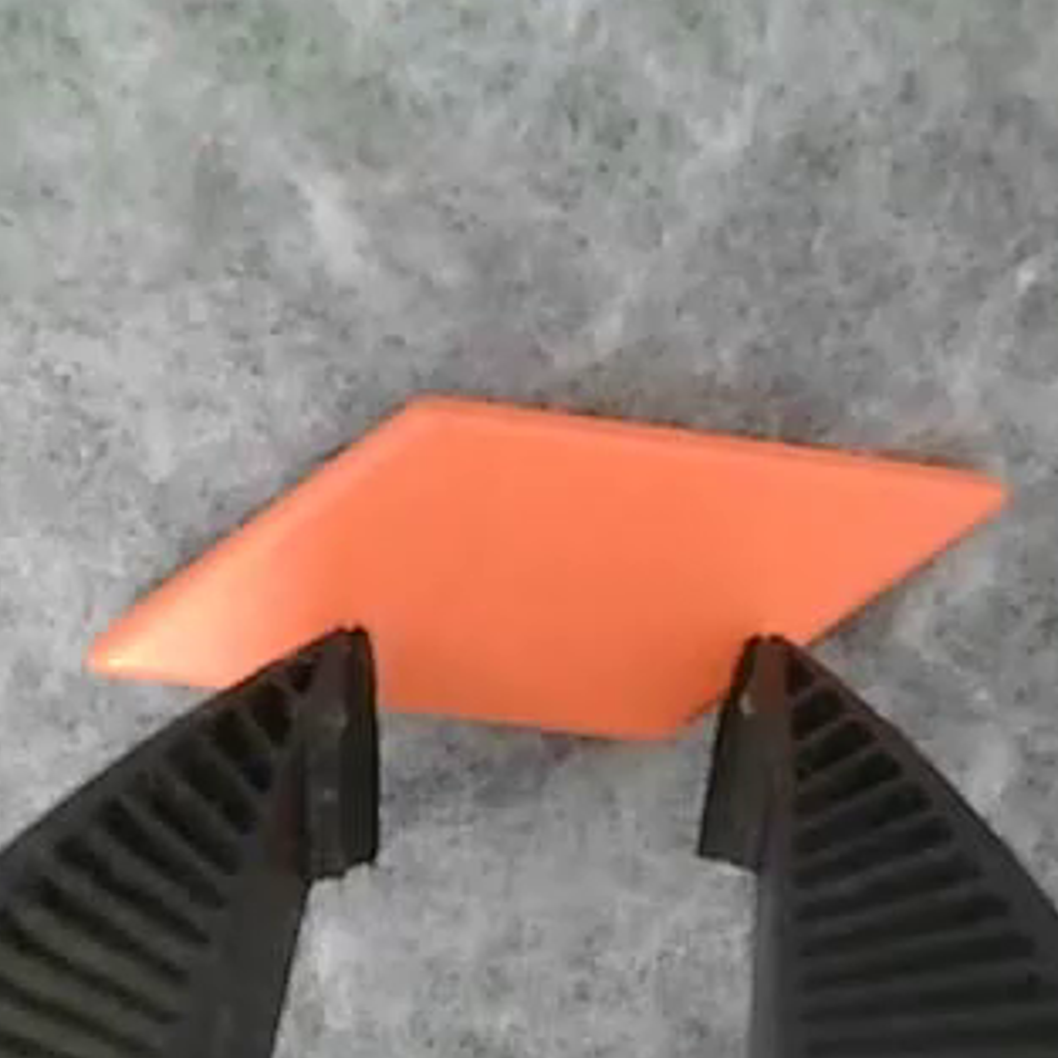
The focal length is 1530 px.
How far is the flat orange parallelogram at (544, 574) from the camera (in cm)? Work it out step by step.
Real size ~ 2.7 cm
Opposite edges: (526, 725), (564, 413)
Apparent size = sqrt((564 - 526)**2 + (725 - 413)**2) = 314 px
Depth = focal length * real size / apparent size = 1530 * 2.7 / 314 = 13.2 cm
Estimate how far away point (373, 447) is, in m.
0.12
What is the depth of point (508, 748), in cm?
13.5
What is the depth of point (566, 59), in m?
0.12
